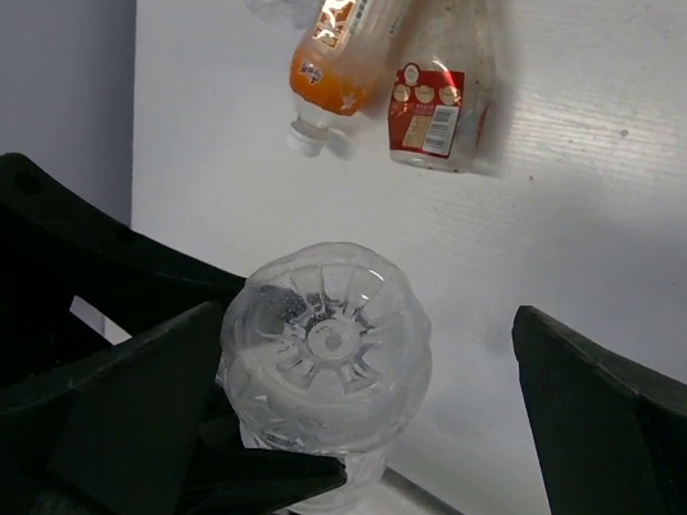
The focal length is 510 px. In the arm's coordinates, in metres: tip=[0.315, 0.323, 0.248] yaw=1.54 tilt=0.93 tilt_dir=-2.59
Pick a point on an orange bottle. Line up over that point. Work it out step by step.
Orange bottle: pixel (339, 57)
Going straight down, the gripper lands at: (366, 316)
Gap right in the picture ≈ -0.153 m
Gap up in the picture ≈ 0.125 m
Picture right, in the arm's axes = (cos(yaw), sin(yaw)) = (cos(1.54), sin(1.54)) = (0.031, 1.000)
Picture up, in the arm's axes = (-sin(yaw), cos(yaw)) = (-1.000, 0.031)
Move = gap right × picture right + gap up × picture up = -0.153 × (0.031, 1.000) + 0.125 × (-1.000, 0.031) = (-0.130, -0.149) m
New position = tip + move = (0.315, 0.323) + (-0.130, -0.149) = (0.185, 0.174) m
Length of the move = √((-0.130)² + (-0.149)²) = 0.198 m
Lined up before moving (within 0.02 m)? 0.198 ≥ 0.02, so no
